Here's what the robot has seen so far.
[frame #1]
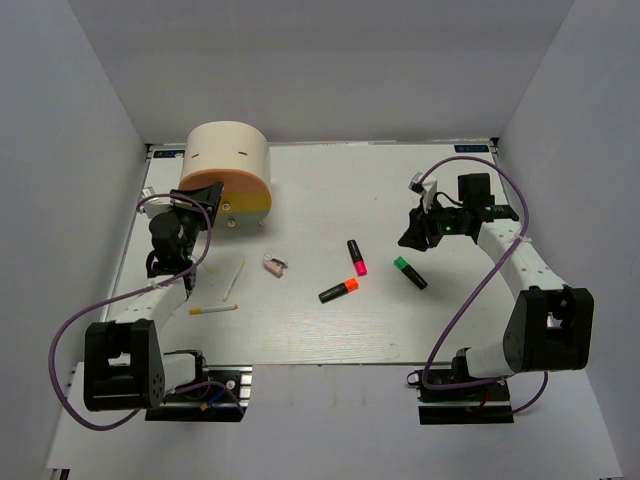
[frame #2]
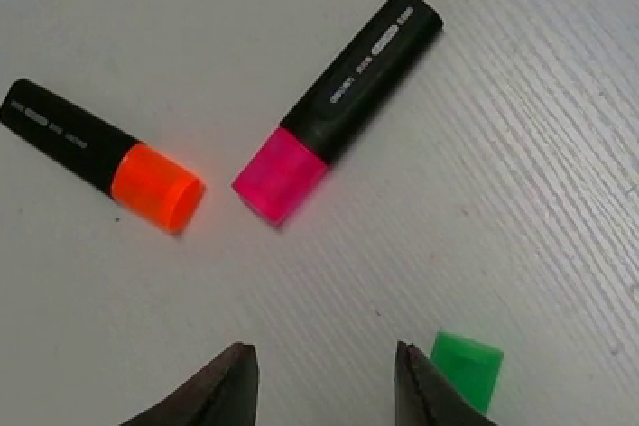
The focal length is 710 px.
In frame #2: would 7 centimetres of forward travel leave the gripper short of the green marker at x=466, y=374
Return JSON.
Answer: {"value": false}
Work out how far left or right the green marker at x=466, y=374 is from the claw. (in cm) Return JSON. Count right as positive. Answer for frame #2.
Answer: {"right_cm": 4.7}
